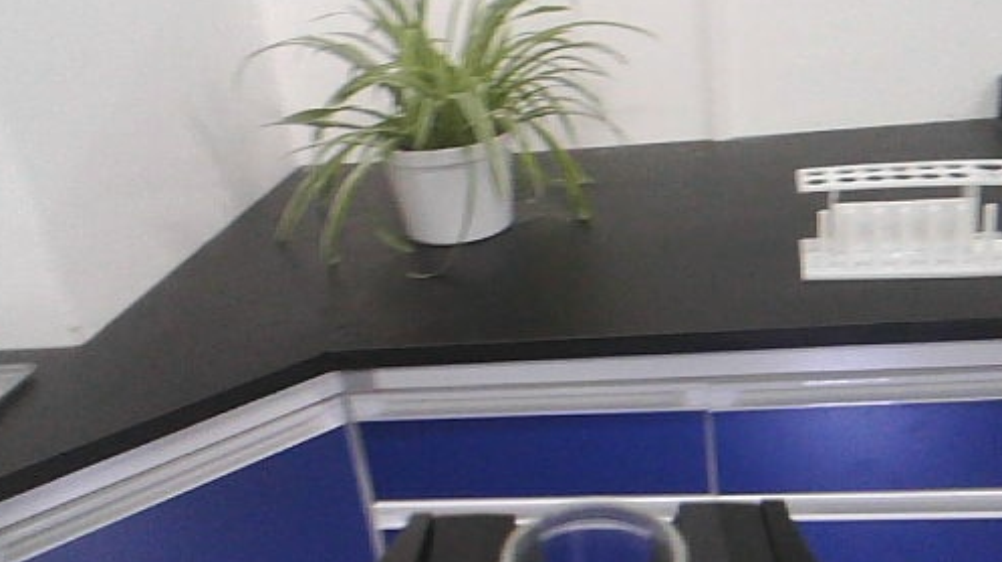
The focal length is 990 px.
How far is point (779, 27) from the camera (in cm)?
153.4
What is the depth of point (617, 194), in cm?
138.8
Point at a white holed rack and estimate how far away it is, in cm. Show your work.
Pixel: (930, 234)
Edges: (818, 221), (997, 217)
Apparent size = sqrt((997 - 818)**2 + (221 - 217)**2) = 179 px
Physical size ~ 19.6 cm
Distance = focal length * physical size / apparent size = 990 * 19.6 / 179 = 108.4 cm
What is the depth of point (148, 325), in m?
1.121
